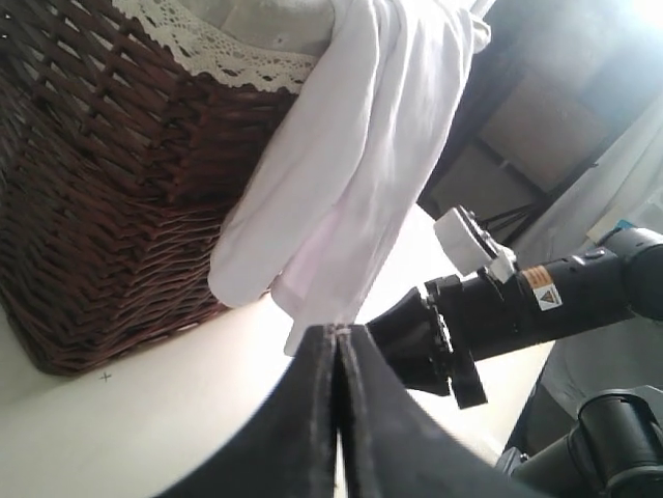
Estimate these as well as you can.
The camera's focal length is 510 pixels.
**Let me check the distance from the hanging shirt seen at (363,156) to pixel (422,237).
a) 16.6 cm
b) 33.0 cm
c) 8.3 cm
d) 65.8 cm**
d)

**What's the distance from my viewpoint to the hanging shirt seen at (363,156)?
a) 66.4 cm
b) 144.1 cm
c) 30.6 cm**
c)

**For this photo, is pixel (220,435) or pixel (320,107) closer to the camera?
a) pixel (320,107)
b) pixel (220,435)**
a)

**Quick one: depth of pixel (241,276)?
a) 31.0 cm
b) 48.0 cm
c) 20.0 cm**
a)

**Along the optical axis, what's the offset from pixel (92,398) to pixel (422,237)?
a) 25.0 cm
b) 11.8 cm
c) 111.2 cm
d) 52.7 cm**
d)

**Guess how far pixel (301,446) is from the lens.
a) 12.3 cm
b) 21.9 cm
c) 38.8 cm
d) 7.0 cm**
d)

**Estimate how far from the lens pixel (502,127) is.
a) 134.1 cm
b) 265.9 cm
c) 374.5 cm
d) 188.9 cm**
b)

